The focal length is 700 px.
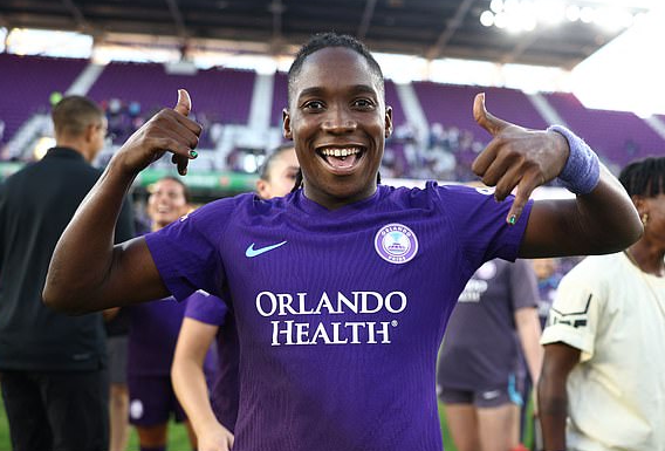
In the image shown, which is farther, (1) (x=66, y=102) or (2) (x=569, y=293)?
(1) (x=66, y=102)

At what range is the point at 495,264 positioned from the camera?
14.1ft

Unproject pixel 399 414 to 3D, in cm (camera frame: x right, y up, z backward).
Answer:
(15, -42, -154)

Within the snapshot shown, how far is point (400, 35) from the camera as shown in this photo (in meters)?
27.9

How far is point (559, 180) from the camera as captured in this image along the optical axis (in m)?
1.50

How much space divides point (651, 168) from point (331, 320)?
179 cm

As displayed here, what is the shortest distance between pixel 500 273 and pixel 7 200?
281cm

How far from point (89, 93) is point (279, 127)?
6.73m

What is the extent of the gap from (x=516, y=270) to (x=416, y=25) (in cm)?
2359

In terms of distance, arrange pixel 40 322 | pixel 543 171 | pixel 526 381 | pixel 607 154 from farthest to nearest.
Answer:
pixel 607 154 → pixel 526 381 → pixel 40 322 → pixel 543 171

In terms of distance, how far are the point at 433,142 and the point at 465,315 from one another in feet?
64.6

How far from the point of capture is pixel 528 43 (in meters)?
28.3

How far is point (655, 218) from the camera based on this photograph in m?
2.70

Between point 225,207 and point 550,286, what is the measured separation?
18.7ft

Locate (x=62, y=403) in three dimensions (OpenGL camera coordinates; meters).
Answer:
(-1.27, -0.83, -3.31)

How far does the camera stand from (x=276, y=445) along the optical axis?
1.58 meters

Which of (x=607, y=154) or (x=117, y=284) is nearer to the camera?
(x=117, y=284)

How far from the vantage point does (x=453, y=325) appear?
452 cm

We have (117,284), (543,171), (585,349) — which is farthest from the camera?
(585,349)

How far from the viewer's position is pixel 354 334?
158cm

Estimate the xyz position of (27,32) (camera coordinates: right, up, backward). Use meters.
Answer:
(-11.83, 7.49, -27.28)

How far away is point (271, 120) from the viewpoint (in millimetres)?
24123
